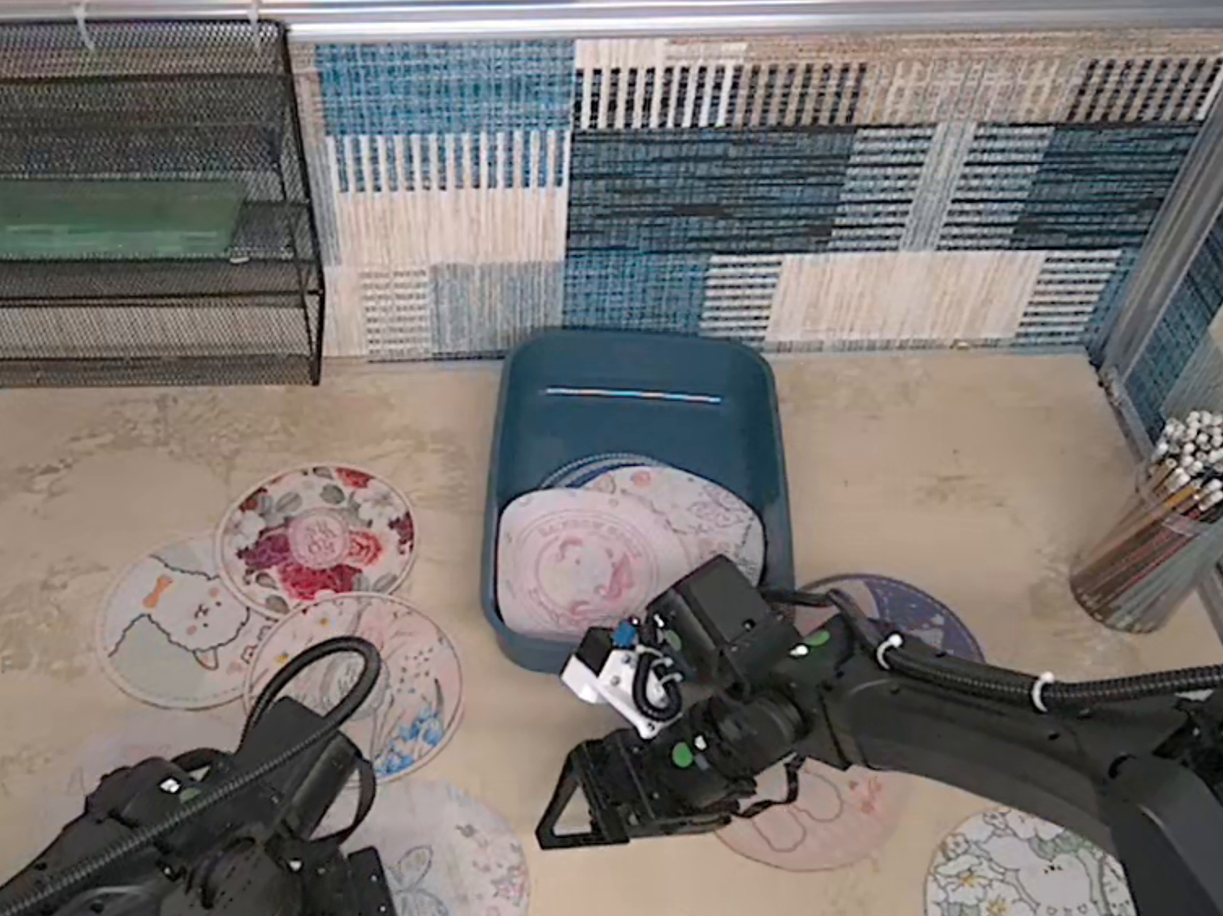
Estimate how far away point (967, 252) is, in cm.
118.3
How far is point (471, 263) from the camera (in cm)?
118.6
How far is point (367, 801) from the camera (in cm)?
70.3
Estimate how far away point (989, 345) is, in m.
1.263
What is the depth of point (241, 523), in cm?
111.1
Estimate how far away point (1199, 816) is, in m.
0.477
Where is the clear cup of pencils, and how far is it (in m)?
(1204, 463), 0.903 m
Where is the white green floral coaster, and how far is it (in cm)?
(986, 898), 89.1 cm
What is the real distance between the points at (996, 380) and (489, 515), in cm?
56.5
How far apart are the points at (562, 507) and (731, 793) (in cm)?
39.2
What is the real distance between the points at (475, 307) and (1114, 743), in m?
0.806
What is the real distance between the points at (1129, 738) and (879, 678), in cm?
13.6
